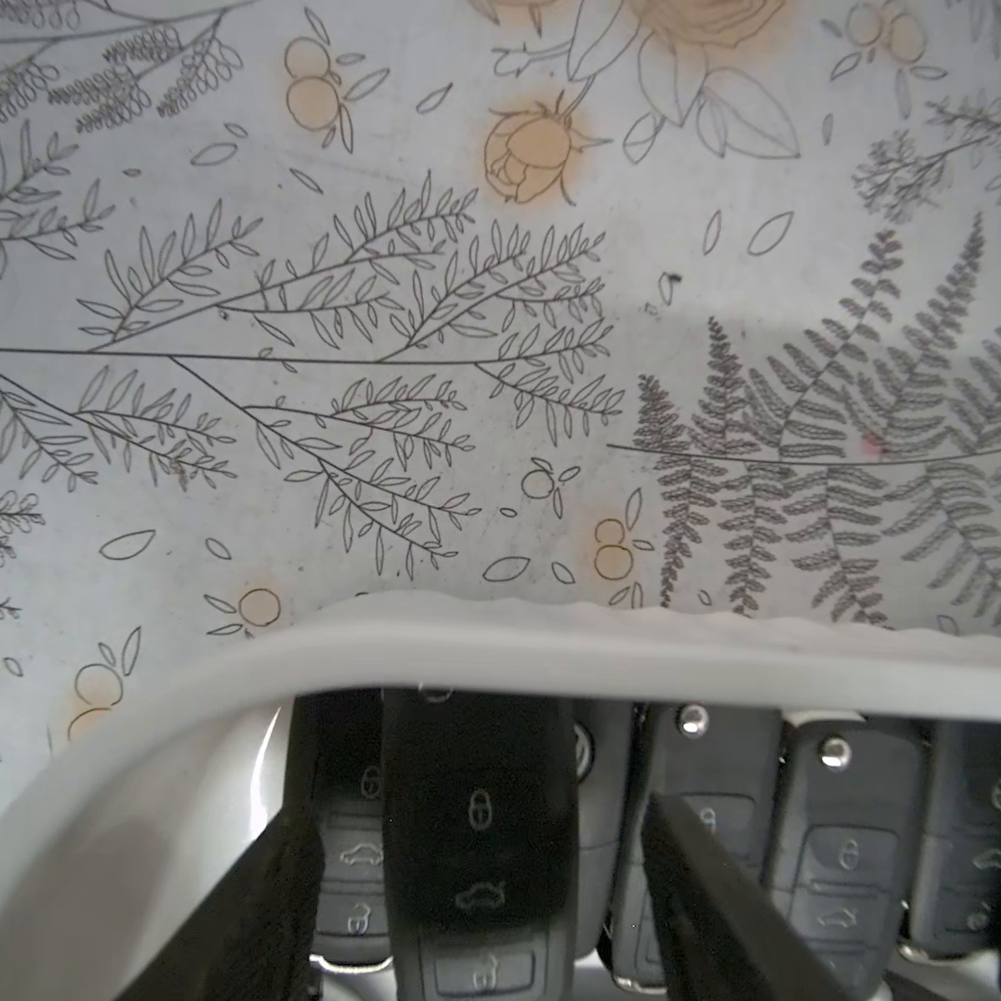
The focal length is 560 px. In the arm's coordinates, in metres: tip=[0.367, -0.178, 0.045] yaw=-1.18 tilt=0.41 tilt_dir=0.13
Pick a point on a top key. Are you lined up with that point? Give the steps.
Top key: at (477, 824)
Spot straight below the gripper: (473, 822)
Offset right in the picture ~ 0.001 m
Offset up in the picture ~ 0.002 m
Picture right, in the arm's axes = (cos(yaw), sin(yaw)) = (cos(-1.18), sin(-1.18)) = (0.381, -0.925)
Picture up, in the arm's axes = (-sin(yaw), cos(yaw)) = (0.925, 0.381)
Move = offset right * picture right + offset up * picture up = 0.001 * (0.381, -0.925) + 0.002 * (0.925, 0.381) = (0.002, 0.000) m
Goal = tip + move = (0.367, -0.178) + (0.002, 0.000) = (0.369, -0.178) m
Length of the move = sqrt(0.002**2 + 0.000**2) = 0.002 m
Lined up (within 0.02 m)? 0.002 < 0.02, so yes
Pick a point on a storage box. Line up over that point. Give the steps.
Storage box: at (615, 664)
Spot straight below the gripper: (473, 822)
Offset right in the picture ~ 0.012 m
Offset up in the picture ~ 0.036 m
Picture right, in the arm's axes = (cos(yaw), sin(yaw)) = (cos(-1.18), sin(-1.18)) = (0.381, -0.925)
Picture up, in the arm's axes = (-sin(yaw), cos(yaw)) = (0.925, 0.381)
Move = offset right * picture right + offset up * picture up = 0.012 * (0.381, -0.925) + 0.036 * (0.925, 0.381) = (0.038, 0.003) m
Goal = tip + move = (0.367, -0.178) + (0.038, 0.003) = (0.405, -0.175) m
Length of the move = sqrt(0.038**2 + 0.003**2) = 0.038 m
Lined up to begin with (within 0.02 m)? 0.038 >= 0.02, so no
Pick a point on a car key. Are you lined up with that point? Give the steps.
Car key: at (477, 771)
Spot straight below the gripper: (473, 822)
Offset right in the picture ~ 0.001 m
Offset up in the picture ~ 0.009 m
Picture right, in the arm's axes = (cos(yaw), sin(yaw)) = (cos(-1.18), sin(-1.18)) = (0.381, -0.925)
Picture up, in the arm's axes = (-sin(yaw), cos(yaw)) = (0.925, 0.381)
Move = offset right * picture right + offset up * picture up = 0.001 * (0.381, -0.925) + 0.009 * (0.925, 0.381) = (0.009, 0.003) m
Goal = tip + move = (0.367, -0.178) + (0.009, 0.003) = (0.376, -0.175) m
Length of the move = sqrt(0.009**2 + 0.003**2) = 0.009 m
Lined up (within 0.02 m)? 0.009 < 0.02, so yes
